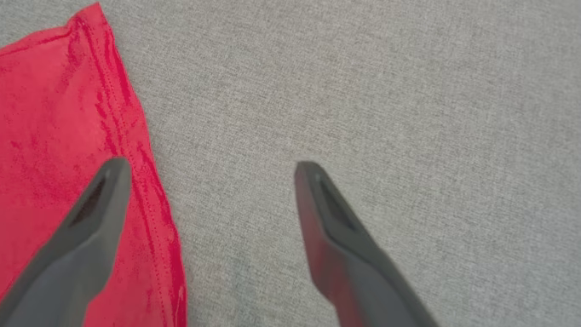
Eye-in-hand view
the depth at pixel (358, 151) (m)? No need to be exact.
about 0.25 m
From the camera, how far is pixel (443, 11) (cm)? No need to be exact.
about 30 cm
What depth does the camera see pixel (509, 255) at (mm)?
about 256 mm
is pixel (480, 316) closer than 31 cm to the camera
yes
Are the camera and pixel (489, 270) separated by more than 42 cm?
no
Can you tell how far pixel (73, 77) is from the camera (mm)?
about 226 mm
